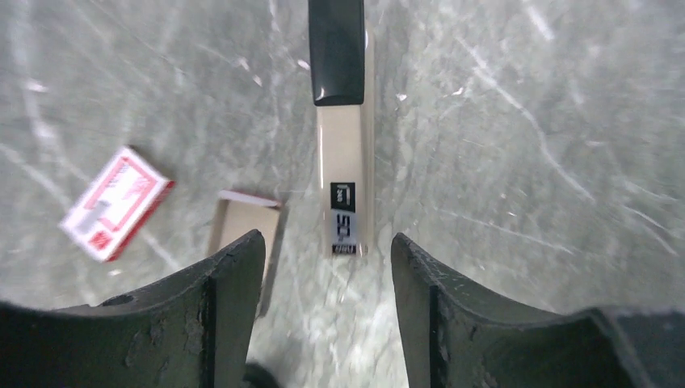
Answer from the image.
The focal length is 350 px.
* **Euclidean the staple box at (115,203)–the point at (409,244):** 0.198 metres
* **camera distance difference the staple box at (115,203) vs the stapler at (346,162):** 0.046 metres
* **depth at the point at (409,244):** 0.124 metres
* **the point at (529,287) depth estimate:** 0.212 metres
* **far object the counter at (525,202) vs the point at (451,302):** The counter at (525,202)
